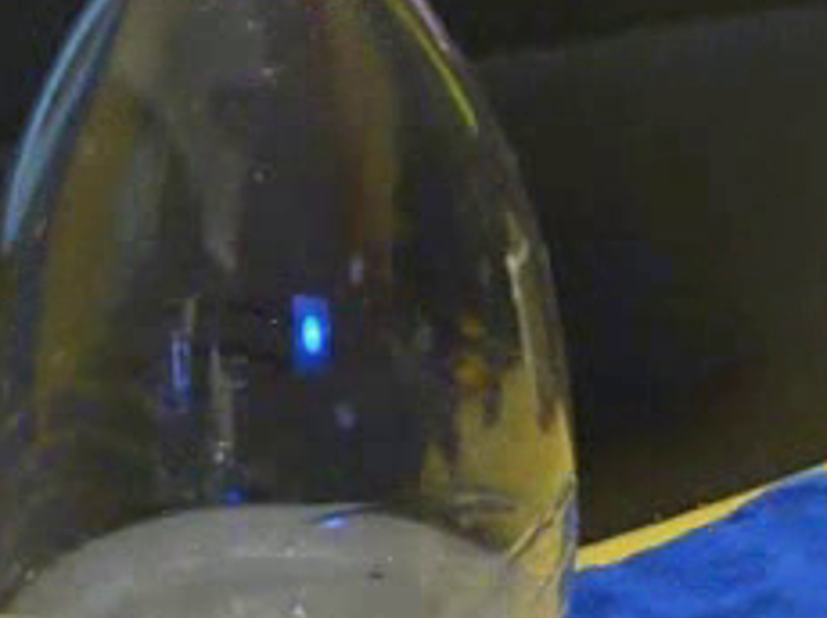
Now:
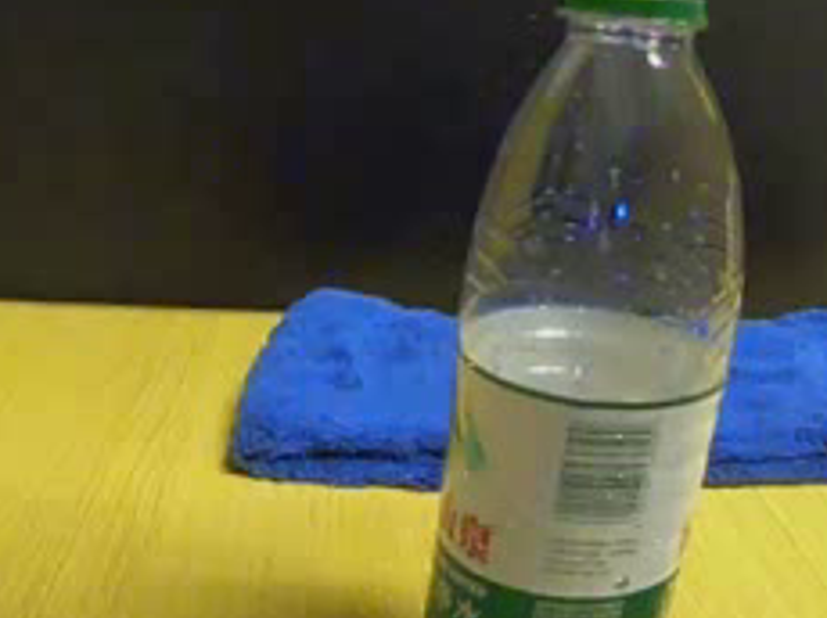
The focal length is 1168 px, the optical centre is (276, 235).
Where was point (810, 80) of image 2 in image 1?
[682, 231]
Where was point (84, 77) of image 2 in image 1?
out of view
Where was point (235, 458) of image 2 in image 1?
out of view
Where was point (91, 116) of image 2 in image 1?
out of view
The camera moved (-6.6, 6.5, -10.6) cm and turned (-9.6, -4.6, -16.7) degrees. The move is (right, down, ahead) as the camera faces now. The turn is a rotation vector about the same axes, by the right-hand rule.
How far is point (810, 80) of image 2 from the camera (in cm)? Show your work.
In image 1: (682, 231)
Lens distortion: too large to triangulate
Estimated depth ~ 53.8 cm
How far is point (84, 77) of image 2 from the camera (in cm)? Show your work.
In image 1: out of view, so can't triangulate
Estimated depth ~ 55.2 cm
